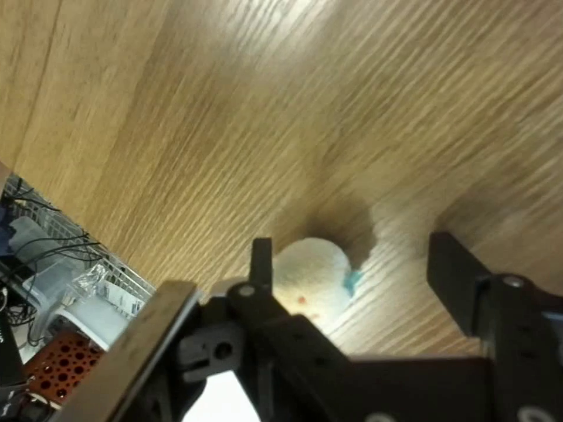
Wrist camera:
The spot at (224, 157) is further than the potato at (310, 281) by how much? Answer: about 0.028 m
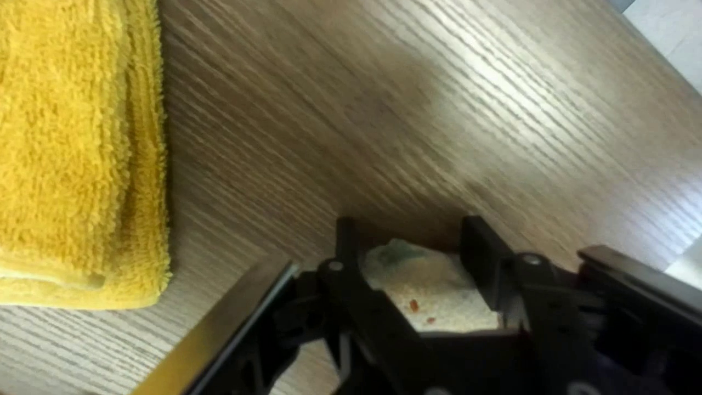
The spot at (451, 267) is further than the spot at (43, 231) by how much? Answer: about 0.031 m
